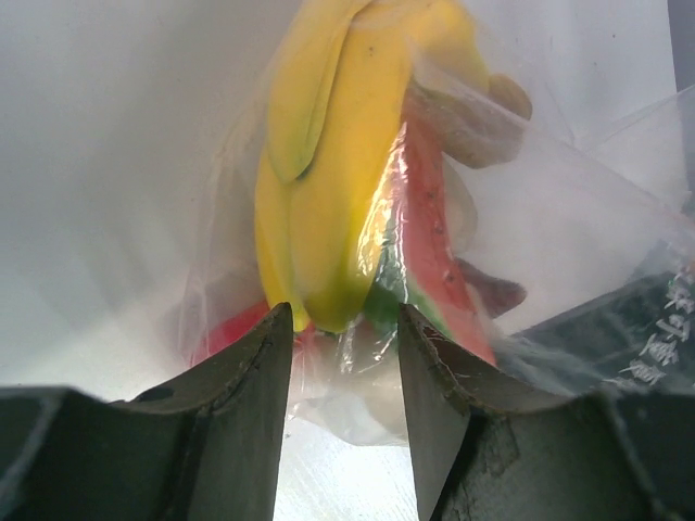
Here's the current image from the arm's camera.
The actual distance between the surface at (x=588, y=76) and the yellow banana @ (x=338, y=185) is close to 333 millimetres.
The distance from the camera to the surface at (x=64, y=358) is 154 millimetres.
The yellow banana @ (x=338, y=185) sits 136 millimetres from the camera.
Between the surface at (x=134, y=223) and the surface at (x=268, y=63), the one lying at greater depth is the surface at (x=268, y=63).
